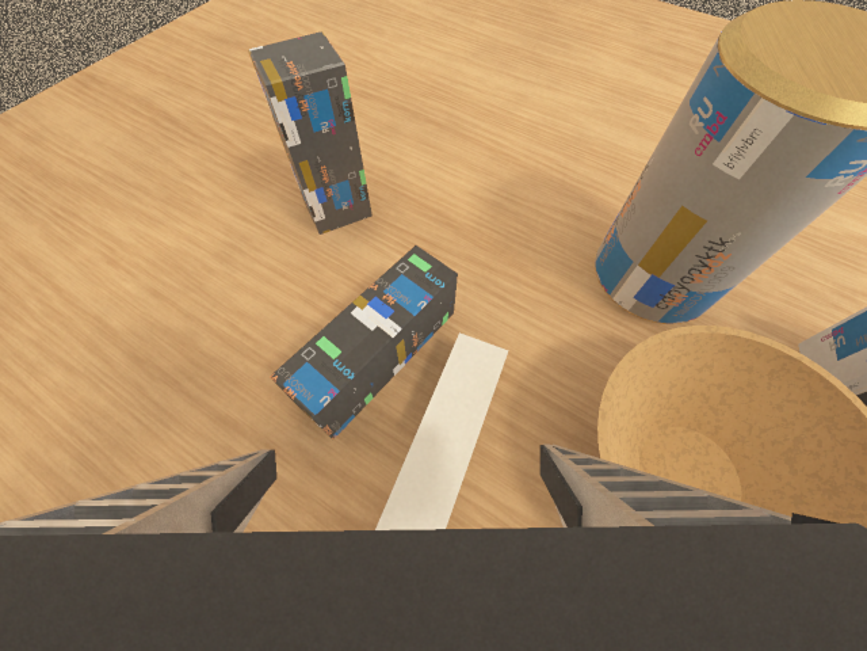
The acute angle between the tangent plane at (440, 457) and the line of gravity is 90°.
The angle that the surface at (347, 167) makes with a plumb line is 0°.
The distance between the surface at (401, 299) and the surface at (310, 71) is 102 mm.
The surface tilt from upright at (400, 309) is 90°.
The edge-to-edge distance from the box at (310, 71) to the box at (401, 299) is 61 mm.
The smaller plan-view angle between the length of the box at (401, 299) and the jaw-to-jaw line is 49°.
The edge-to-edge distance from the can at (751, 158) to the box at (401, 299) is 83 mm.
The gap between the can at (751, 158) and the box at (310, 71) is 136 mm.
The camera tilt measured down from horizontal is 62°.
